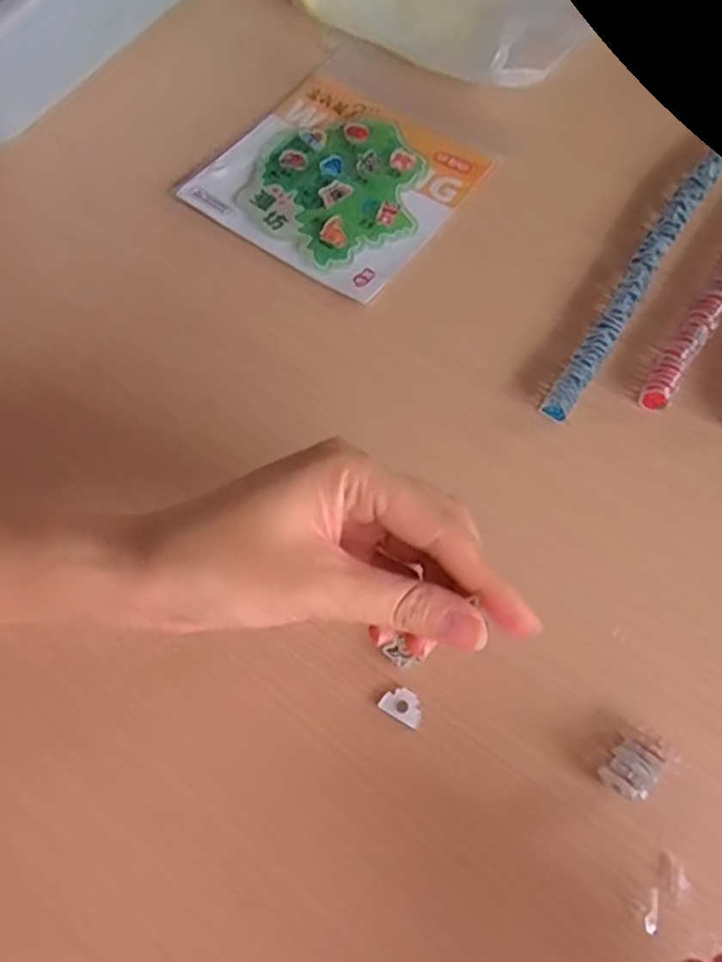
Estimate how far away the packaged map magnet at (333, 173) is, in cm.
39.5
